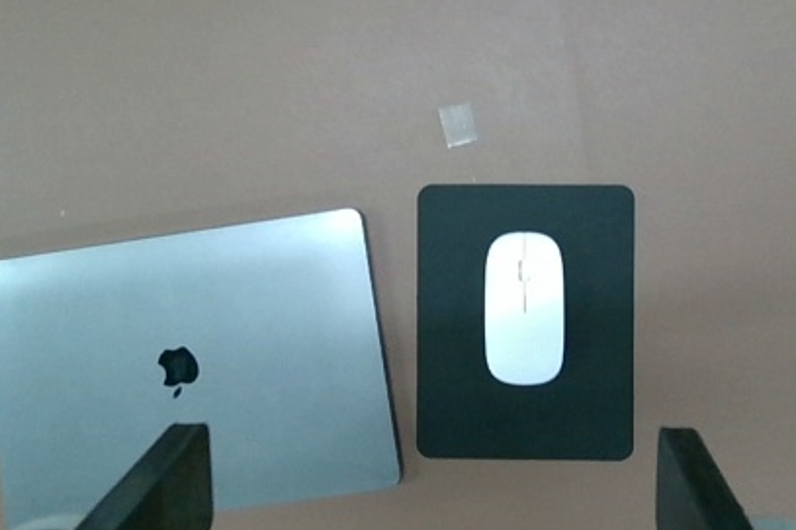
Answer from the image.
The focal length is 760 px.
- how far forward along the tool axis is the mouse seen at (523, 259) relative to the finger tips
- ~40.5 centimetres.
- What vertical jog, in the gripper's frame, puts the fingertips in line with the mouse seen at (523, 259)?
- 4.9 centimetres down.
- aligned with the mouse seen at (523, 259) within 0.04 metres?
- Nope.
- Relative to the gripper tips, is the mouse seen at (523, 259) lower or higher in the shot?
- Higher.
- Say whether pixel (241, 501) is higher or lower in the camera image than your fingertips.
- Lower.
